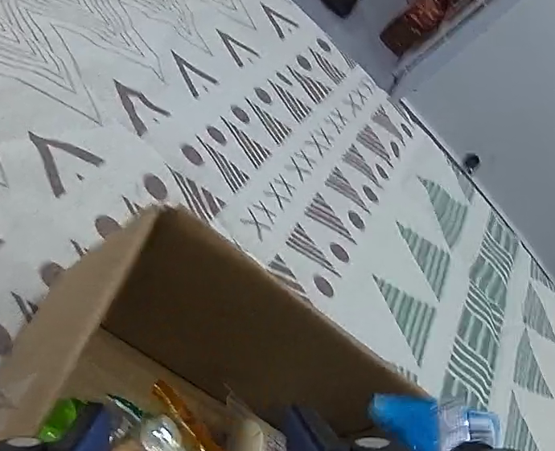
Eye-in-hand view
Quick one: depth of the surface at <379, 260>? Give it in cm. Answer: 45.1
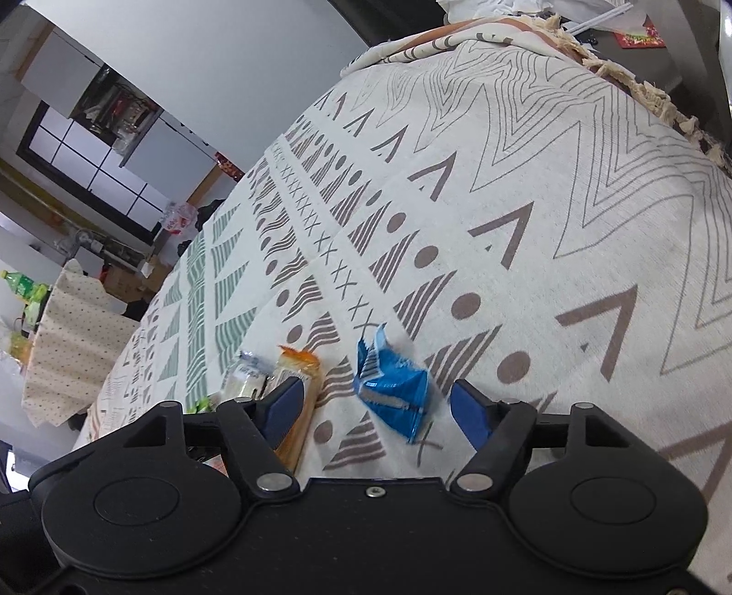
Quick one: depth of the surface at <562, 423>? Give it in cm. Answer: 8.2
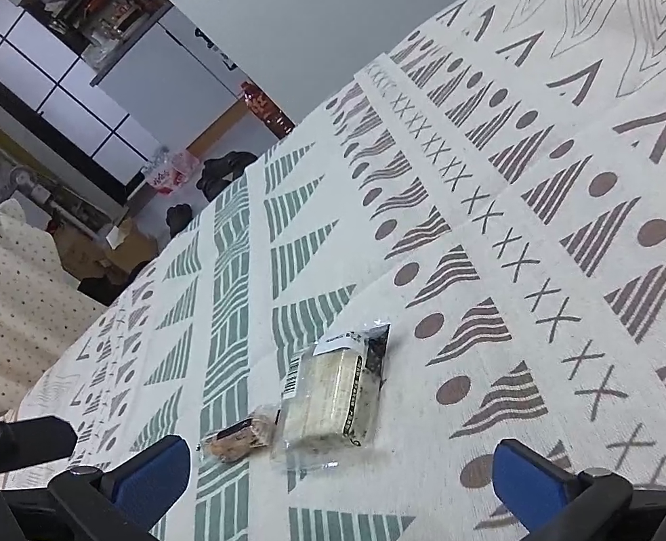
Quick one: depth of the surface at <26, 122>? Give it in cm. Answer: 275.2
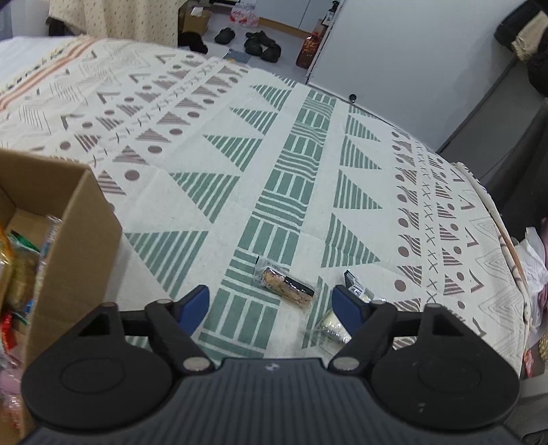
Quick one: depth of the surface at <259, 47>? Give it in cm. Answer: 135.1
